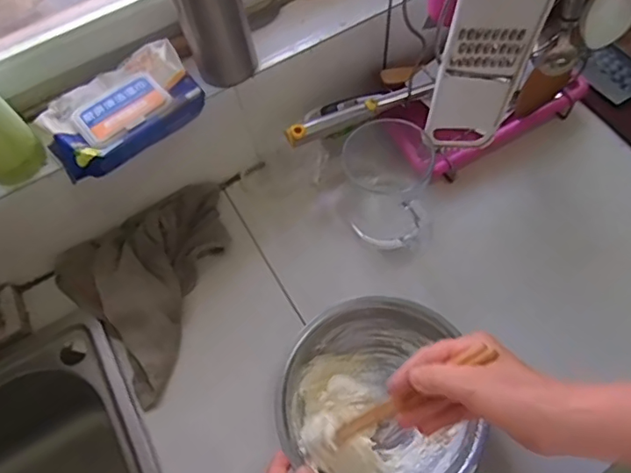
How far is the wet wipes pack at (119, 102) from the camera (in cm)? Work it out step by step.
Edges: (52, 154), (186, 69)
Actual size ≈ 17.3 cm
Size in pixels = √((186 − 52)² + (154 − 69)²) = 159 px
Focal length ≈ 530 px
Distance from the camera = focal length × actual size / size in pixels = 530 × 17.3 / 159 = 57.7 cm
